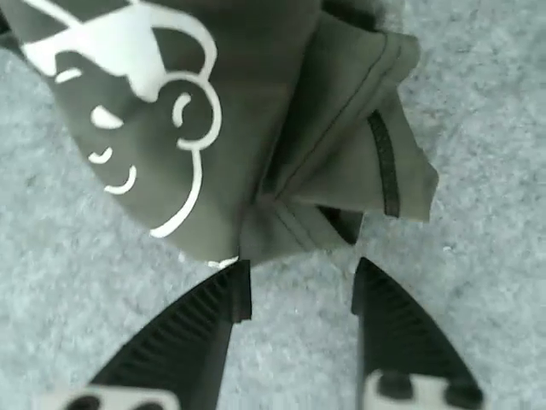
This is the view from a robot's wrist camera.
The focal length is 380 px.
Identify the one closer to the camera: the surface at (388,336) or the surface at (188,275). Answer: the surface at (388,336)
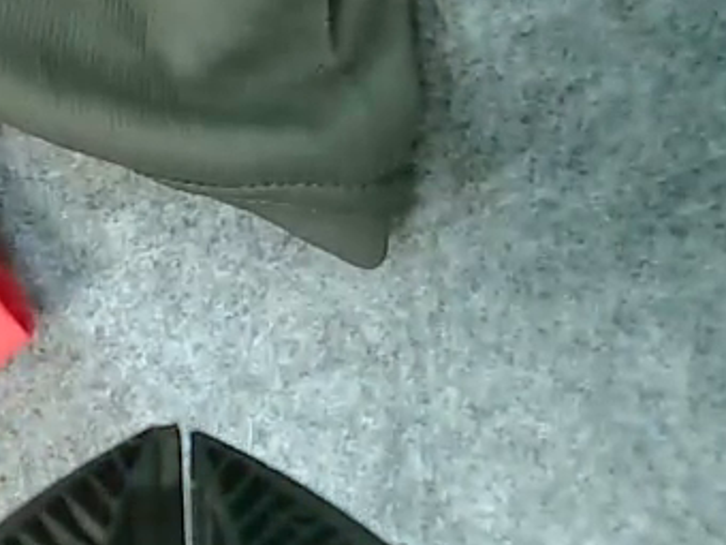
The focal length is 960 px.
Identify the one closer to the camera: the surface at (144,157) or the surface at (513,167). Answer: the surface at (144,157)
